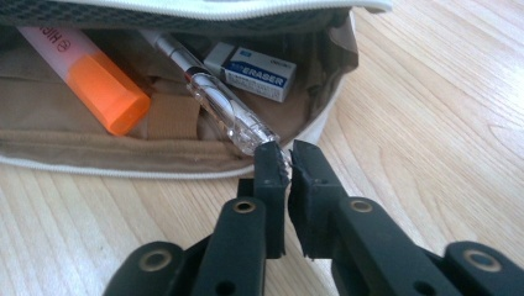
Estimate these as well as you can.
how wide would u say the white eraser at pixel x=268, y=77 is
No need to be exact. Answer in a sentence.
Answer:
Edge to edge, the white eraser at pixel x=268, y=77 spans 19 millimeters.
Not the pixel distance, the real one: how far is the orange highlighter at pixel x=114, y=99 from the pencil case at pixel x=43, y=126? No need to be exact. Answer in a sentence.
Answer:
Measured in 3D, the distance from the orange highlighter at pixel x=114, y=99 to the pencil case at pixel x=43, y=126 is 52 millimeters.
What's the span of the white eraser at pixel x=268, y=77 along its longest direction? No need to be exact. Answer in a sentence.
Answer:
Physically, the white eraser at pixel x=268, y=77 is about 44 millimeters in length.
